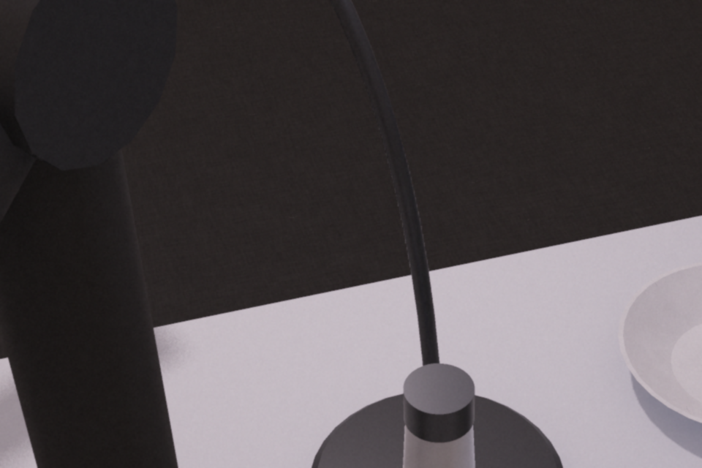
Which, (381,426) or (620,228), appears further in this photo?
(620,228)

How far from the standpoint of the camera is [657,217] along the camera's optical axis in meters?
2.140

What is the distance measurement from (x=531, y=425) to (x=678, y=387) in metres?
0.104

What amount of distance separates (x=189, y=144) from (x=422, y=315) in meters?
1.549

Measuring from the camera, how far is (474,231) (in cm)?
213.1

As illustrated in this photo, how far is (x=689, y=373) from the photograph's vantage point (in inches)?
37.74

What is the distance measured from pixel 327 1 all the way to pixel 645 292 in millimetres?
1717

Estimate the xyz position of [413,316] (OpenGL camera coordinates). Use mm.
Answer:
(42, -55, -1015)

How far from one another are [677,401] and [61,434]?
19.88 inches

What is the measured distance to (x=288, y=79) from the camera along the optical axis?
2.447m

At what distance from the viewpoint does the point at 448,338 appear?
99.7 centimetres

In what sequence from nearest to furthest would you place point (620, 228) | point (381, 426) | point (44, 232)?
point (44, 232) → point (381, 426) → point (620, 228)

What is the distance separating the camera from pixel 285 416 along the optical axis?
0.948 meters

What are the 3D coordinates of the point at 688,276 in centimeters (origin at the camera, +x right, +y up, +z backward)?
(22.2, -2.8, -100.4)

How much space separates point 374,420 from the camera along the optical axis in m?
0.917

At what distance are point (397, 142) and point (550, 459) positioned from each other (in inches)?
9.40

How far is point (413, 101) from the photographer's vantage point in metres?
2.386

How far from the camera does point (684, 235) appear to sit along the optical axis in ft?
3.512

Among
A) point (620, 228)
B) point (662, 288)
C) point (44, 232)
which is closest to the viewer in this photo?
point (44, 232)

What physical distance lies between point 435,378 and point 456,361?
341 mm

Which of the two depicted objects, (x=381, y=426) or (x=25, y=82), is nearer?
(x=25, y=82)

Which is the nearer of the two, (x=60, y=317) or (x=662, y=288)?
(x=60, y=317)

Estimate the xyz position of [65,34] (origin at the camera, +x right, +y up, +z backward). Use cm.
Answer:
(-7.6, 5.3, -40.8)
